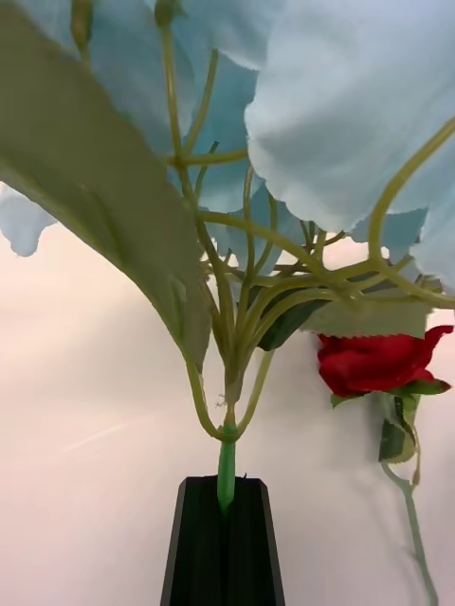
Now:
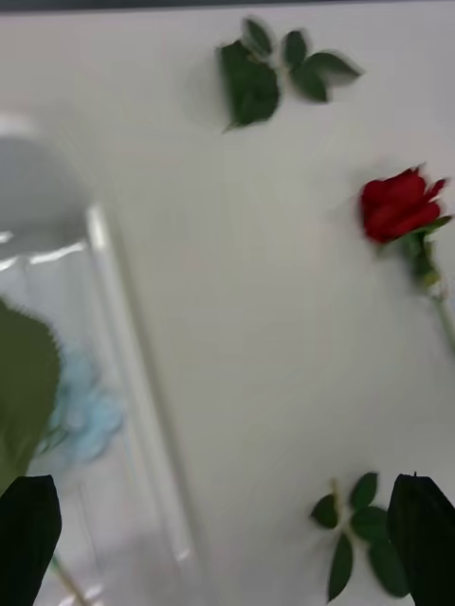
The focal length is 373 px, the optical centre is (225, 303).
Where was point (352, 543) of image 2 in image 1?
out of view
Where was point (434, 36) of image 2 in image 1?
out of view
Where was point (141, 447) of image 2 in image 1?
out of view
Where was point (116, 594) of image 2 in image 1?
out of view
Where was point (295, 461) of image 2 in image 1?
out of view
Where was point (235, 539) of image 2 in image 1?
out of view
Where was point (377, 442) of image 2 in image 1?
out of view
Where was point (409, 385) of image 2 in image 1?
[339, 595]
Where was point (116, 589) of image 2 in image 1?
out of view
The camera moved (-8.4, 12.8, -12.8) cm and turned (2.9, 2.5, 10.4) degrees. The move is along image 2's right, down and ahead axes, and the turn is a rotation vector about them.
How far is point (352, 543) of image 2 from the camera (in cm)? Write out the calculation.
Match in image 1: out of view, so can't triangulate
Estimated depth ≈ 34.6 cm
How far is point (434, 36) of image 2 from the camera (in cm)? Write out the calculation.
Match in image 1: out of view, so can't triangulate
Estimated depth ≈ 49.6 cm
